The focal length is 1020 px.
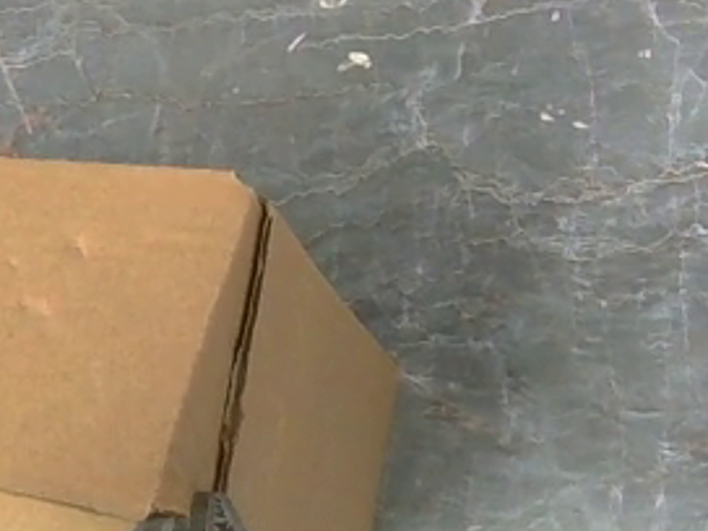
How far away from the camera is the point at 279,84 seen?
14.09 inches

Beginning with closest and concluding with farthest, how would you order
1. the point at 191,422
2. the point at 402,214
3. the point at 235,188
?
the point at 191,422 → the point at 235,188 → the point at 402,214

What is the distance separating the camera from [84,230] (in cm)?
15.6

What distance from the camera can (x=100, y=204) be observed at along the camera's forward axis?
0.525 feet

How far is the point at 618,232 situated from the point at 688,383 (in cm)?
5.0

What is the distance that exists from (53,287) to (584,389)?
0.692 feet

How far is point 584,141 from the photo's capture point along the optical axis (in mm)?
337

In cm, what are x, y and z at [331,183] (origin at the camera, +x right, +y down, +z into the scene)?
(-0.8, -2.7, 34.8)

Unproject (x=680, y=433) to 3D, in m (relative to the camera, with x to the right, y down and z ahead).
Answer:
(0.096, 0.051, 0.316)

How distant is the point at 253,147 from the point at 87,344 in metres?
0.22

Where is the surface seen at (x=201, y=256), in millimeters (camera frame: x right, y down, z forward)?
(-23, -1, 153)

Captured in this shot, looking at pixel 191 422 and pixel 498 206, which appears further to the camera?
pixel 498 206

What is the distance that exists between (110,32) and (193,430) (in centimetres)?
26.4

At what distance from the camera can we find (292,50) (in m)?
0.36

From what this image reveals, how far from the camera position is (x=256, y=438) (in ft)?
0.56

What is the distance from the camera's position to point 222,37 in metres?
0.36

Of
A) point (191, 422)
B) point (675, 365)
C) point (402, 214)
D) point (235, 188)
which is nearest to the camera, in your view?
point (191, 422)

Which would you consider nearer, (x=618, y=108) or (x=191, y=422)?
(x=191, y=422)

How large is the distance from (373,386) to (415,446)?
49mm

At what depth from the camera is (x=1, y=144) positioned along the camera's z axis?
1.222 feet

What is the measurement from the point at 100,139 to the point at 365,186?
0.324ft

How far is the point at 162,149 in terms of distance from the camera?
361 millimetres

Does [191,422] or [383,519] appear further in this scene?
[383,519]
